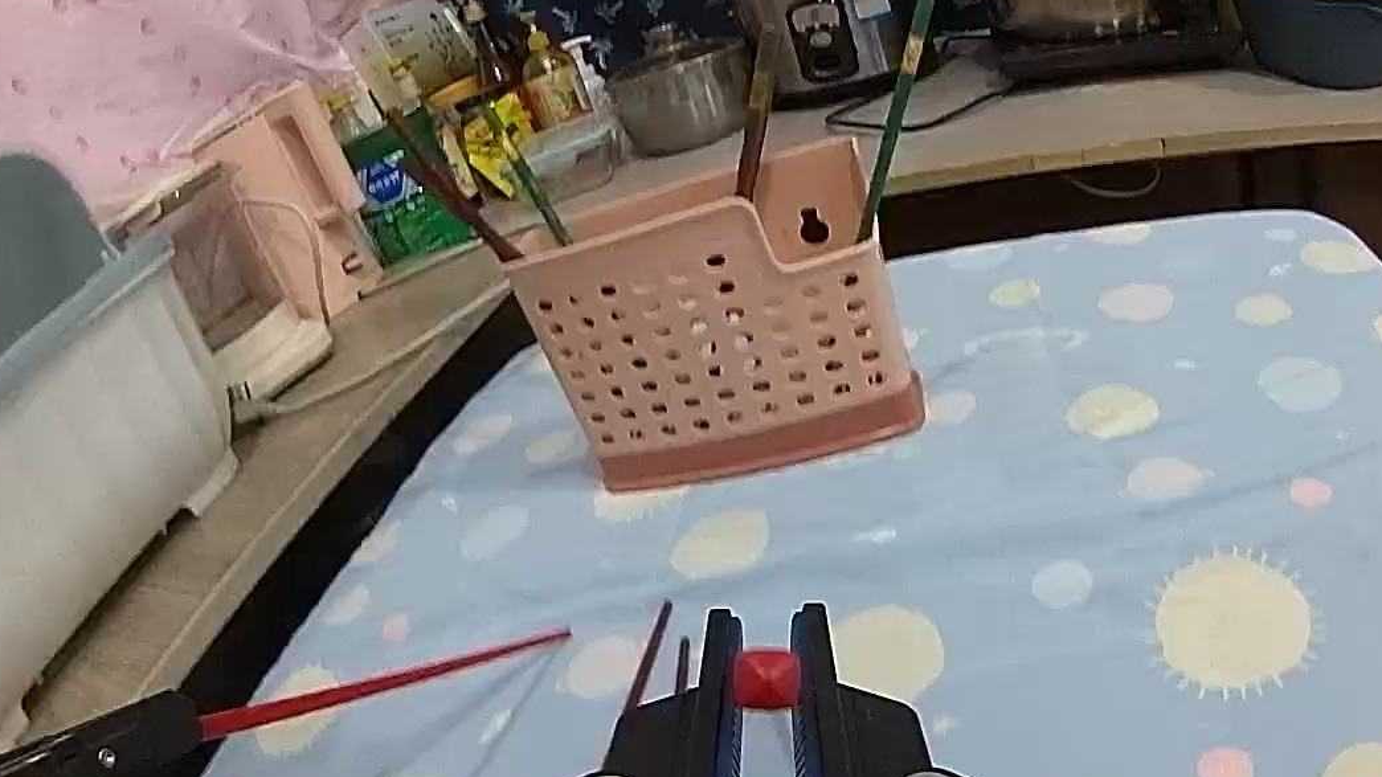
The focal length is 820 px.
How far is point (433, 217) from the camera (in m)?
0.849
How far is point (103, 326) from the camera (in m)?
0.386
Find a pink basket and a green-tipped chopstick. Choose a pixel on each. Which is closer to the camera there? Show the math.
Pink basket: pixel (715, 336), depth ≈ 40.0 cm
Green-tipped chopstick: pixel (907, 66), depth ≈ 35.5 cm
Comparison: 35.5 < 40.0
Closer: green-tipped chopstick
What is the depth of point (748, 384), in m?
0.413
